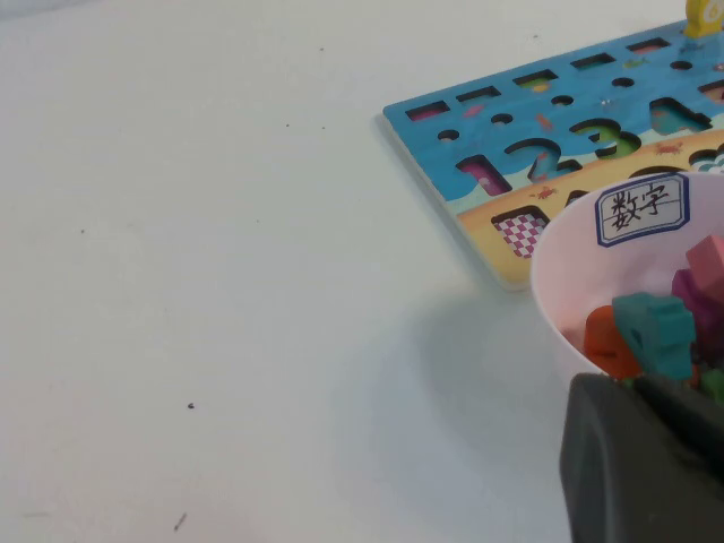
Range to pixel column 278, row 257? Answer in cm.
34.0 cm or so.
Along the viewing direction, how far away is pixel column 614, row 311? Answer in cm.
24.6 cm from the camera.
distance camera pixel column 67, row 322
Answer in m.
Its depth is about 0.322 m.
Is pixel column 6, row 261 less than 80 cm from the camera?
Yes
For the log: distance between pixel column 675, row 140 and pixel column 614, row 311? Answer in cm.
The distance is about 16.0 cm.
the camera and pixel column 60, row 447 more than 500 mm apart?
No
